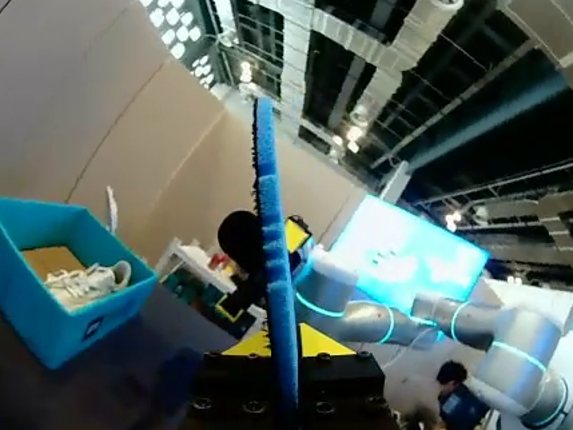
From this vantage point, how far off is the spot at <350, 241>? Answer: around 203.2 centimeters
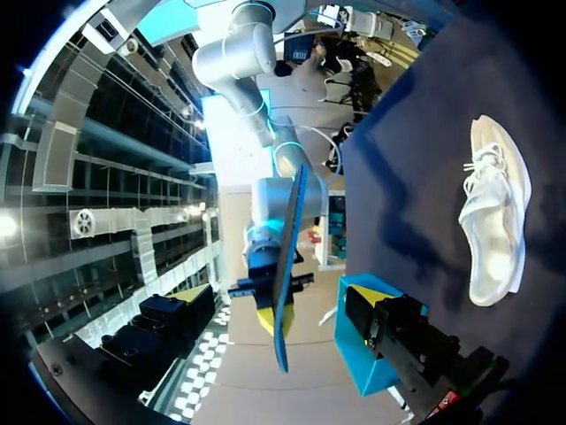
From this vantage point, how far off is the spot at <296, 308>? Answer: around 249.2 centimeters
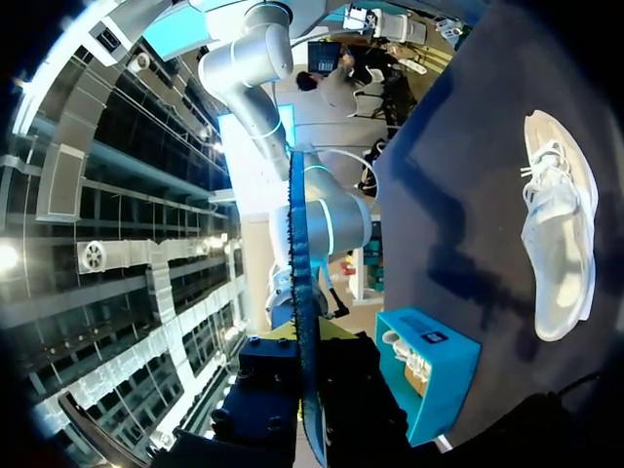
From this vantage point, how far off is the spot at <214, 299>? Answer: around 588.2 centimeters
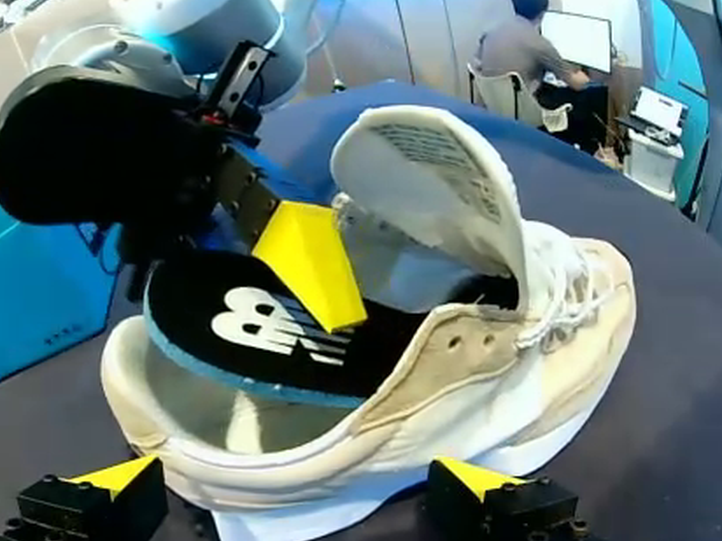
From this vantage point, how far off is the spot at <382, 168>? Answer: around 12.3 centimeters
